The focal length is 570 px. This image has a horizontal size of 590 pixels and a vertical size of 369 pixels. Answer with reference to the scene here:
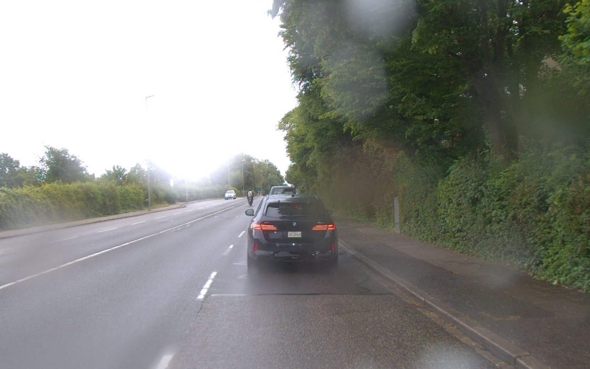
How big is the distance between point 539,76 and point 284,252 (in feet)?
21.8

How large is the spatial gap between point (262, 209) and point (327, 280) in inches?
68.6

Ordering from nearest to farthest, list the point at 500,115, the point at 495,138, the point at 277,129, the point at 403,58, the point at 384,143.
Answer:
1. the point at 403,58
2. the point at 495,138
3. the point at 500,115
4. the point at 384,143
5. the point at 277,129

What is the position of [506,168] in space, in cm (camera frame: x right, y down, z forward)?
(405, -28, 1104)

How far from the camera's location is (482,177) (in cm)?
1151

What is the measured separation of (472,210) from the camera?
12.0m

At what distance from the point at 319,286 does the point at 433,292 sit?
2720 millimetres

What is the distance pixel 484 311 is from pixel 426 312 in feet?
2.73

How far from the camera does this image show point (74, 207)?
35.9 m

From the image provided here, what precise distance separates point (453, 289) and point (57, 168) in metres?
43.3

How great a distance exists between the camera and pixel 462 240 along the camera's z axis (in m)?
13.0

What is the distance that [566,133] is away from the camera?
389 inches

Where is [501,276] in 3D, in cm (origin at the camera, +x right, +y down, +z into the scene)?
(344, 145, 955)

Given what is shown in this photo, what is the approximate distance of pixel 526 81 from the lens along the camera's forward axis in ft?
40.1

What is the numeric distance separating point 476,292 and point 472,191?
13.3ft

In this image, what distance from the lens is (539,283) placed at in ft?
28.2

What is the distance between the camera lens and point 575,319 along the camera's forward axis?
632 cm

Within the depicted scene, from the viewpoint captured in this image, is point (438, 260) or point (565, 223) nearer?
point (565, 223)

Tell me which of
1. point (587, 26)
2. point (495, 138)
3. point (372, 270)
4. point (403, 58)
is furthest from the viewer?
point (495, 138)

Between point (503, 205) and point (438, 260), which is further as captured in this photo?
point (438, 260)

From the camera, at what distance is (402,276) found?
32.9 ft

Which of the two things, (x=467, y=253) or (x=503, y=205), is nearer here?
(x=503, y=205)

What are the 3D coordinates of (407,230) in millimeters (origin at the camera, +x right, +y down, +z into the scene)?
(3546, 1391, 18081)
